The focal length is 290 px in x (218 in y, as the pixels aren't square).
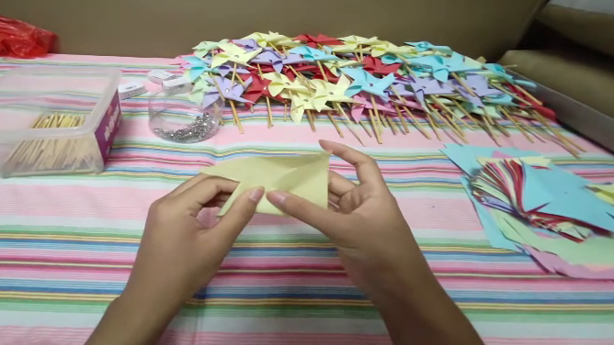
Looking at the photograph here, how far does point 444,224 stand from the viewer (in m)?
0.437

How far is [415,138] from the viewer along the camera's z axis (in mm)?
569

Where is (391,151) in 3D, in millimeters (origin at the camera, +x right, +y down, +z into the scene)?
(130, -51, 530)

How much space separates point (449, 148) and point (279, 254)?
37.9cm

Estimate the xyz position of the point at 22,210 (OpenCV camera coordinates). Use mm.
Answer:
(-326, 65, 295)

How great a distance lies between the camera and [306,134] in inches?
20.21

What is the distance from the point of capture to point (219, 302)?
0.316m

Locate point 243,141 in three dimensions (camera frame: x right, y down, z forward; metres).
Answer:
(-0.102, -0.064, 0.472)

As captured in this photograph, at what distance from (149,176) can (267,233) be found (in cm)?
17.6

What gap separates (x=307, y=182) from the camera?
26.1cm

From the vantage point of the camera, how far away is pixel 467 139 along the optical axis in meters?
0.600

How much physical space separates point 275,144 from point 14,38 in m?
0.698

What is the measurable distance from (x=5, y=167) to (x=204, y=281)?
0.352m

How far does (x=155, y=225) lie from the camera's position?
0.202m

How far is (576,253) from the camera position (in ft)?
1.457

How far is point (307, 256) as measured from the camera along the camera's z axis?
0.349 metres
